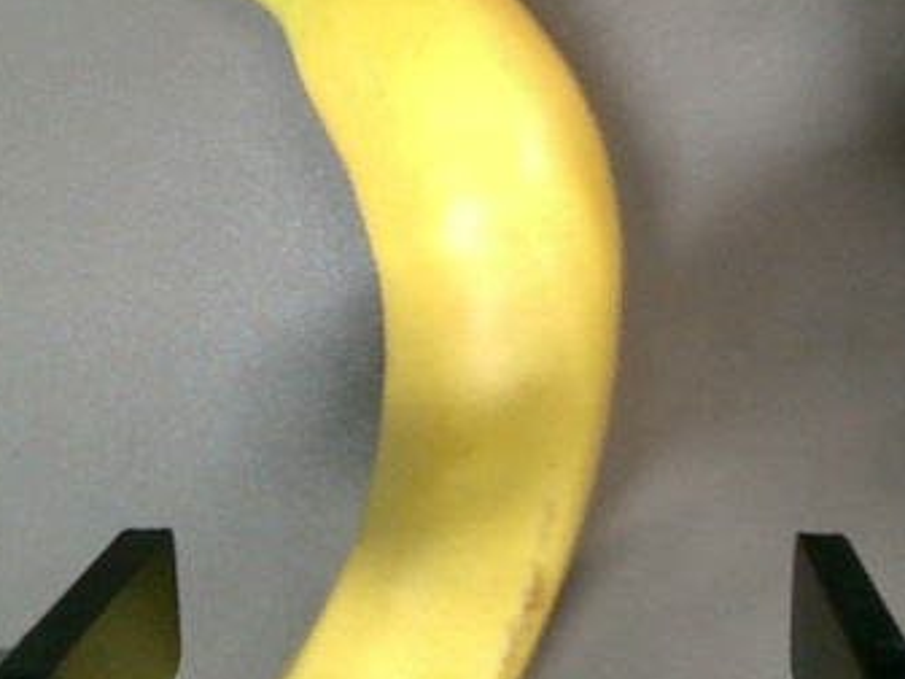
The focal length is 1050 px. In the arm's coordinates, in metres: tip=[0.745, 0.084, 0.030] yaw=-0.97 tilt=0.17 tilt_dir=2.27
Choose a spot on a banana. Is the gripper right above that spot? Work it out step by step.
Banana: at (464, 429)
Going straight down, the gripper lands at: (484, 589)
Gap right in the picture ≈ 0.000 m
Gap up in the picture ≈ 0.028 m
Picture right, in the arm's axes = (cos(yaw), sin(yaw)) = (cos(-0.97), sin(-0.97)) = (0.565, -0.825)
Picture up, in the arm's axes = (-sin(yaw), cos(yaw)) = (0.825, 0.565)
Move = gap right × picture right + gap up × picture up = 0.000 × (0.565, -0.825) + 0.028 × (0.825, 0.565) = (0.023, 0.016) m
Goal = tip + move = (0.745, 0.084) + (0.023, 0.016) = (0.768, 0.100) m
Length of the move = √(0.023² + 0.016²) = 0.028 m
Lined up (within 0.02 m)? 0.028 ≥ 0.02, so no
